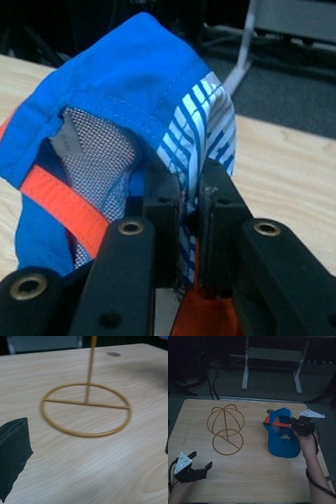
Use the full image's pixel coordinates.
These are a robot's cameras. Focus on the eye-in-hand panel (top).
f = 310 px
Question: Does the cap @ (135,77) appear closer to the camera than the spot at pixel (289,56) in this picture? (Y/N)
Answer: Y

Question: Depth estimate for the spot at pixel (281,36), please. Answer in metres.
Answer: 1.941 m

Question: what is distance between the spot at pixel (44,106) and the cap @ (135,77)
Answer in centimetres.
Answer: 3.1 cm

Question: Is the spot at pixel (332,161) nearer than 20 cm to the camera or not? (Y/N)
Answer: N

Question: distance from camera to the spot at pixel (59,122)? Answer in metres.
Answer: 0.094 m

